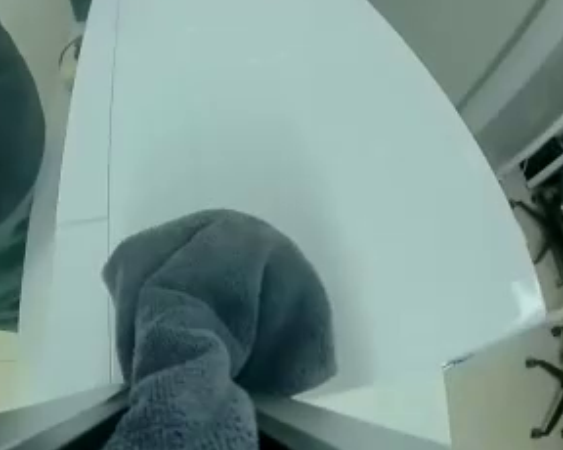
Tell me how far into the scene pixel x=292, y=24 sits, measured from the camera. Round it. 0.23 metres
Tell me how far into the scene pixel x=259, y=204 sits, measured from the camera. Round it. 0.15 metres
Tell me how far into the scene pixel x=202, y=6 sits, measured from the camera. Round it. 0.22 metres
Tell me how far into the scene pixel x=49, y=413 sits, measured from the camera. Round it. 0.05 metres
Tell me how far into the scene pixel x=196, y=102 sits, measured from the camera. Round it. 0.17 metres
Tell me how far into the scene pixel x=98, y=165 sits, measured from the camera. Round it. 0.14 metres
